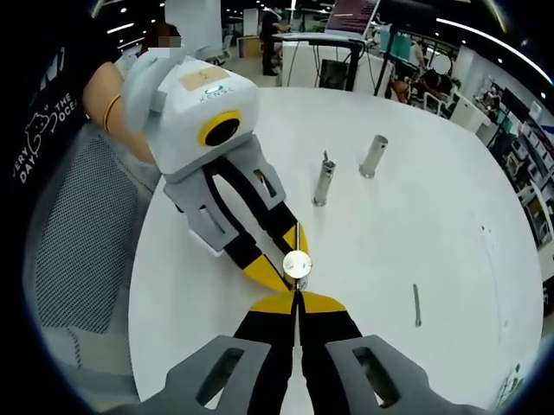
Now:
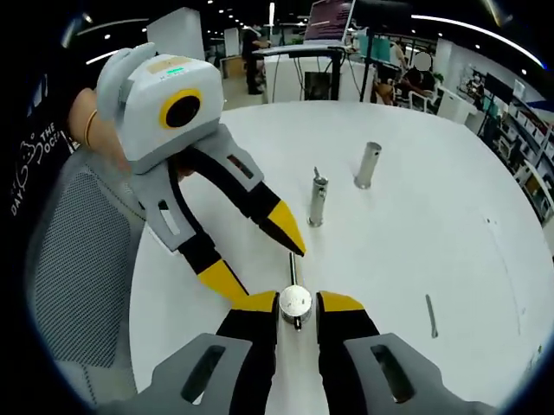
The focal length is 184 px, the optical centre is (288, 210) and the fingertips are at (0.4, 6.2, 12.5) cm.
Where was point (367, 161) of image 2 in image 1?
[374, 153]
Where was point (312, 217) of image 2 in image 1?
[316, 196]
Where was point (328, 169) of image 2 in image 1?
[336, 154]
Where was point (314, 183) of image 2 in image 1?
[323, 165]
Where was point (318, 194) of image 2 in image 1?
[325, 176]
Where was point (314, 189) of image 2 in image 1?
[322, 171]
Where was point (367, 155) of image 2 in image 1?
[374, 147]
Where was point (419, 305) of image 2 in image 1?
[406, 293]
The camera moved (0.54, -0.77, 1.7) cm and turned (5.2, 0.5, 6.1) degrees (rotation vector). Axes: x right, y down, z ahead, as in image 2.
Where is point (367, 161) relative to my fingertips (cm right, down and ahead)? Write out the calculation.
In image 1: (374, 153)
Lens distortion: too large to triangulate
Estimated depth: about 20.6 cm
Right of the camera: about 9.7 cm
Down from the camera: about -6.1 cm
Offset = (right, down, depth) - fingertips = (9.7, -6.1, 20.6) - (0.4, 6.2, 12.5) = (9.3, -12.3, 8.1) cm
Is that point where the fingertips would close? no
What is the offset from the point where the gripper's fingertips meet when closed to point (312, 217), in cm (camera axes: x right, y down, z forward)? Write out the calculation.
In image 1: (316, 196)
Lens distortion: small
Without the rotation = (316, 196) rotated by (-5.2, -0.5, -6.1) degrees = (314, 210)
Shift in y = 210 - 217 = -7 px, too small to triangulate
Estimated depth: about 19.4 cm
Right of the camera = (x - centre x) * depth / focal length = (312 - 288) * 19.4 / 184 = 2.5 cm
Down from the camera = (y - centre y) * depth / focal length = (217 - 210) * 19.4 / 184 = 0.7 cm
Offset = (right, down, depth) - fingertips = (2.5, 0.7, 19.4) - (0.4, 6.2, 12.5) = (2.1, -5.5, 6.9) cm
Is that point where the fingertips would close? no
